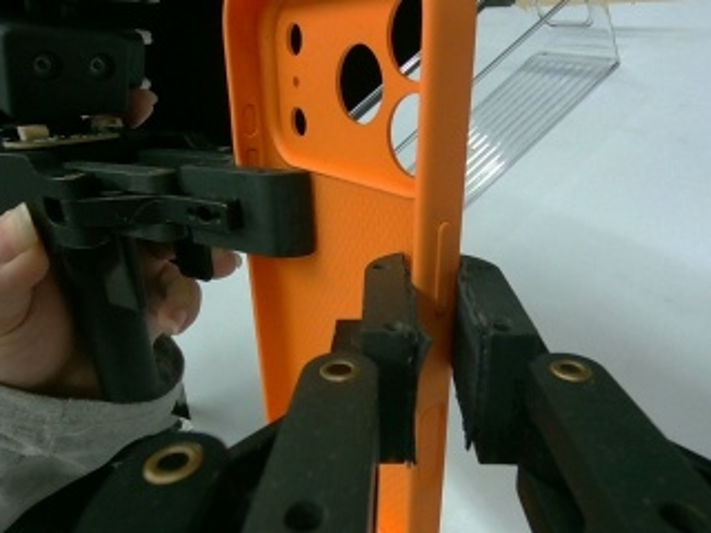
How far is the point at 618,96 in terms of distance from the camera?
32.7 centimetres

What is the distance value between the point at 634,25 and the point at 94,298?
0.422m

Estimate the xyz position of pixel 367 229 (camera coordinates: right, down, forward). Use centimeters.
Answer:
(0.3, -0.8, 11.0)

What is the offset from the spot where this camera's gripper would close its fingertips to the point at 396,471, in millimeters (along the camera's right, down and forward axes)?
(-6, 44, 6)

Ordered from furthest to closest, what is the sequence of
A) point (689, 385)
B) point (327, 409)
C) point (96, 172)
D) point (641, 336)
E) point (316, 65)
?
1. point (641, 336)
2. point (689, 385)
3. point (96, 172)
4. point (316, 65)
5. point (327, 409)

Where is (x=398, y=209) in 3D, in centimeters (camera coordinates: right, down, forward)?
(0.9, -1.1, 9.7)

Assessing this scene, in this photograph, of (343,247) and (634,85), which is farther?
(634,85)

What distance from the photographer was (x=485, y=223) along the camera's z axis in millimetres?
325

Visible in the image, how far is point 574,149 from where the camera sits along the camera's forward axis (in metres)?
0.319

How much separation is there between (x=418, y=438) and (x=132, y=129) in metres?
0.170

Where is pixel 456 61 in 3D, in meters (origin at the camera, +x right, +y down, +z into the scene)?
(0.016, -0.032, 0.074)

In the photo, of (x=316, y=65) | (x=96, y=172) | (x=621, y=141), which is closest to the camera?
(x=316, y=65)

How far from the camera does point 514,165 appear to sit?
34.5 cm

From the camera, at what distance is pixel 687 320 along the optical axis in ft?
0.683

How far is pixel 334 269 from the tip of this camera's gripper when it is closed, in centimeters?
3.3

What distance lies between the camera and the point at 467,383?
0.078 m

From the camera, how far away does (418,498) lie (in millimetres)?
97

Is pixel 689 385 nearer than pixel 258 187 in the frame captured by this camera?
No

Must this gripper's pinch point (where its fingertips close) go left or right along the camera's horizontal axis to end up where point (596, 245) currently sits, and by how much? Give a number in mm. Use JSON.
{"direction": "right", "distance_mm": 118}

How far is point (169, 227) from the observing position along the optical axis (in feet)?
0.471

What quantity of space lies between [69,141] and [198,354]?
0.287m

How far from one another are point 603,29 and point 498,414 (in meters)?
0.422

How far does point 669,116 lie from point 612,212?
0.269ft

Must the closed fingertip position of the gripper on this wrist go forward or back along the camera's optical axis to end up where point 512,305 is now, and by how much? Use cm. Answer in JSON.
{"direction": "back", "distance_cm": 3.3}

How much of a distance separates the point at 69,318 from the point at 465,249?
0.225m

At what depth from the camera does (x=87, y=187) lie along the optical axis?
14.1cm

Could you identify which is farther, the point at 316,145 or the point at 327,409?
the point at 316,145
